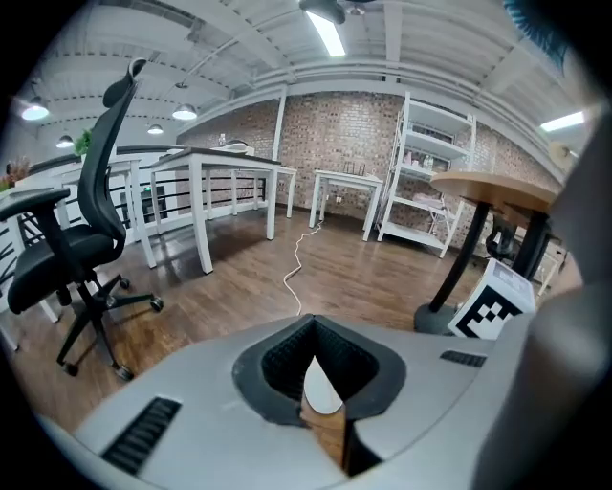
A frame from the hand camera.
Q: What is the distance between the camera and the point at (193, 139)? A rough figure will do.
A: About 368 cm from the camera.
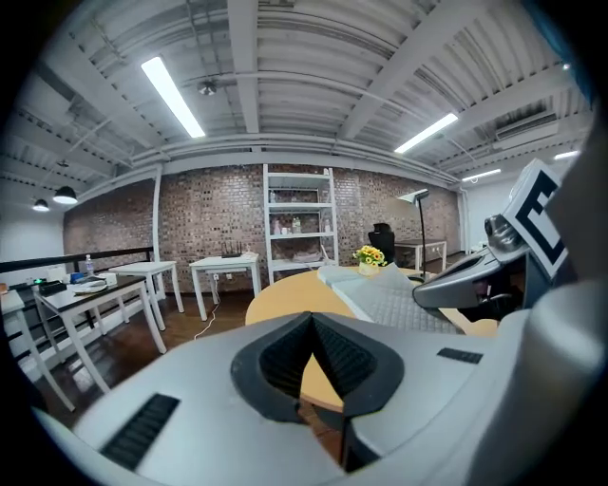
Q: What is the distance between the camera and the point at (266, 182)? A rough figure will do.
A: About 183 cm from the camera.
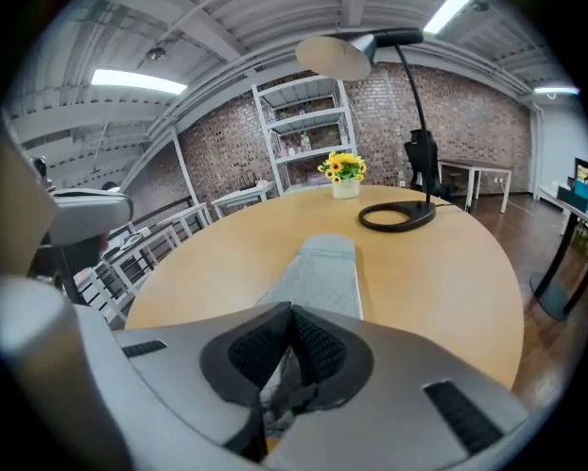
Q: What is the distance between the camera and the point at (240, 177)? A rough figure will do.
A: About 251 cm from the camera.
